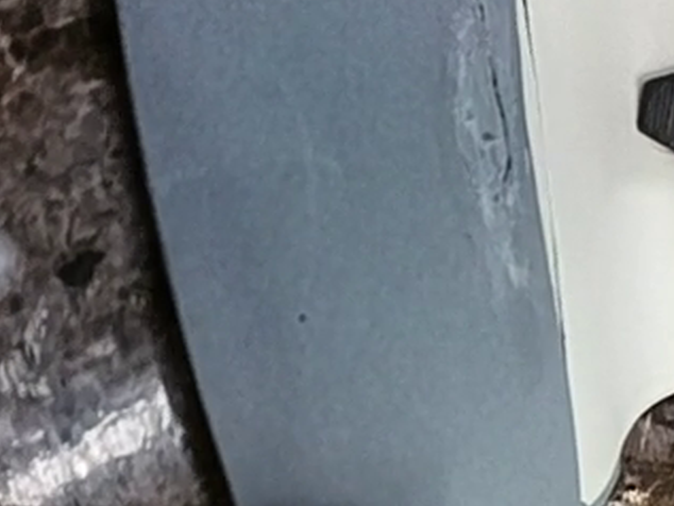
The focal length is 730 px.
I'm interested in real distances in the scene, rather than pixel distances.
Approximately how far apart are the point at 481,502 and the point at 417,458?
0.082 feet

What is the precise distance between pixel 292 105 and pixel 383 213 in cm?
2.3

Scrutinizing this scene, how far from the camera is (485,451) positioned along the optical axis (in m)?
0.125

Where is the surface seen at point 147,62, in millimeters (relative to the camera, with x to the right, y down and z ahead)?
(-20, -19, 71)

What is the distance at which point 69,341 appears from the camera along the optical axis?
2.64 inches

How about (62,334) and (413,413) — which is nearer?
(62,334)

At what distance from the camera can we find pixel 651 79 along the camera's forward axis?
177 mm

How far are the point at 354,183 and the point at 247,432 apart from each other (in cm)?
3.5

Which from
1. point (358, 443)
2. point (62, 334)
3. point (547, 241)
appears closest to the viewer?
point (62, 334)

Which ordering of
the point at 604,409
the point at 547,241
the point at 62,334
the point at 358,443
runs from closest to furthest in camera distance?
1. the point at 62,334
2. the point at 358,443
3. the point at 547,241
4. the point at 604,409

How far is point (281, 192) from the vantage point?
0.087 meters

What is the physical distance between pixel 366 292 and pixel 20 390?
0.164 feet

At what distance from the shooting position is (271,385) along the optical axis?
8.6cm

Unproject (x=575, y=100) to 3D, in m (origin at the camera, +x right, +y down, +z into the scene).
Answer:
(0.052, -0.034, 0.152)

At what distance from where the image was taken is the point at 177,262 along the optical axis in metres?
0.075

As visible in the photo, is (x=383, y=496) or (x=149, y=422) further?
(x=383, y=496)

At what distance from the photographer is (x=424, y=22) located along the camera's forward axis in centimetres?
10.8

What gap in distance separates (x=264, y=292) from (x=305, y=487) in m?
0.026

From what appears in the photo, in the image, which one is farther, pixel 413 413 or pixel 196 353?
pixel 413 413

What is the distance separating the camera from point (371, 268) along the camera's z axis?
0.100 m

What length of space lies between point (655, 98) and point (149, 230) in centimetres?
15.1

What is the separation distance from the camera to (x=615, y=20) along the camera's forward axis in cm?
16.5

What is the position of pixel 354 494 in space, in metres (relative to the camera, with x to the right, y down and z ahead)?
(0.002, 0.033, 0.098)
